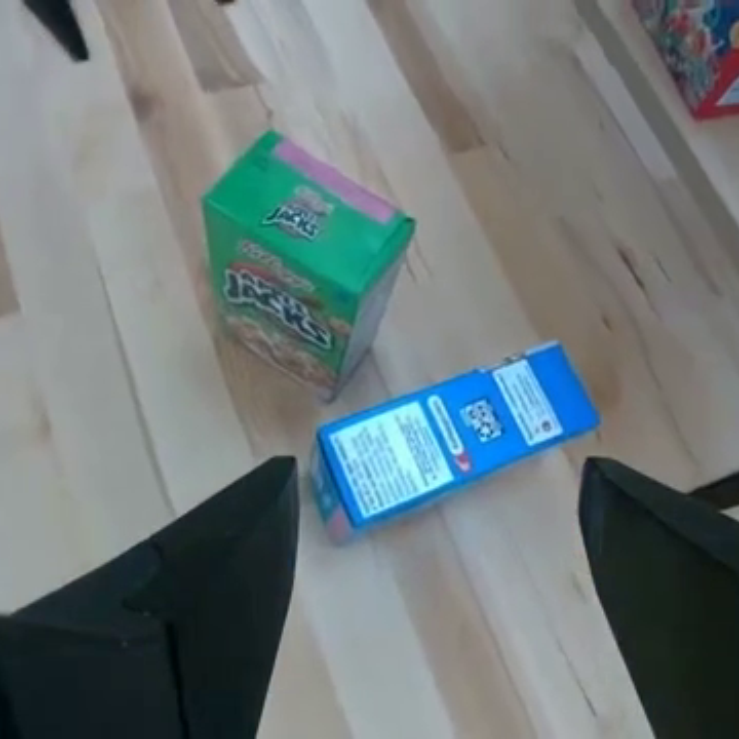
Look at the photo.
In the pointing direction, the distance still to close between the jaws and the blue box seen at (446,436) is 6.2 in.
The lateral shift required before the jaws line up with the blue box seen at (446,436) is 0.7 in right.
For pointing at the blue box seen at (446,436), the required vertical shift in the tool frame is down.
